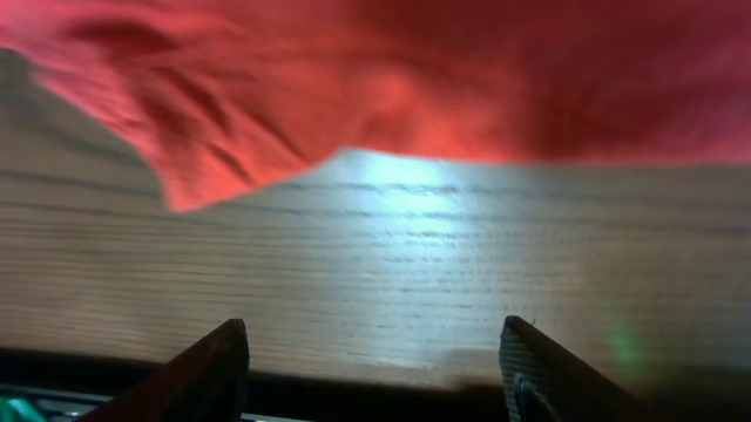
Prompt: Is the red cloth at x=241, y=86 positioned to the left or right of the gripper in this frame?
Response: left

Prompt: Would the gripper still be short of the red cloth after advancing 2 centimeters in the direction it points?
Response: yep

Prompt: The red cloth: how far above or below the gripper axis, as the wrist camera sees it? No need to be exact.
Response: 6 centimeters up

